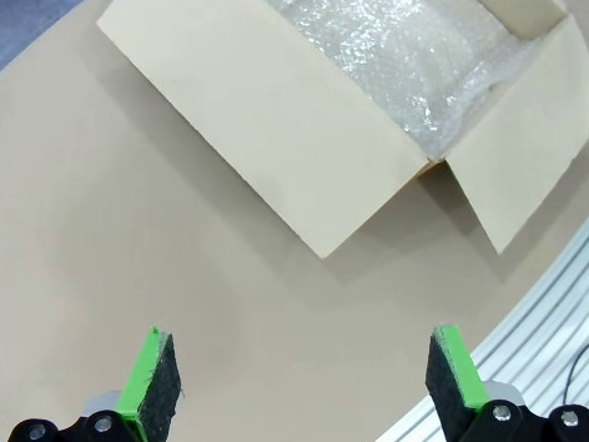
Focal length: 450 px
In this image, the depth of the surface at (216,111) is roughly forty centimetres.
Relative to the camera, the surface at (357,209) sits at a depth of thirty-eight centimetres.
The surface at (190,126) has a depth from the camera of forty-five centimetres.
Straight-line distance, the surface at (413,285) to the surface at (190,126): twenty-eight centimetres.
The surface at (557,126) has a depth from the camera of forty centimetres.
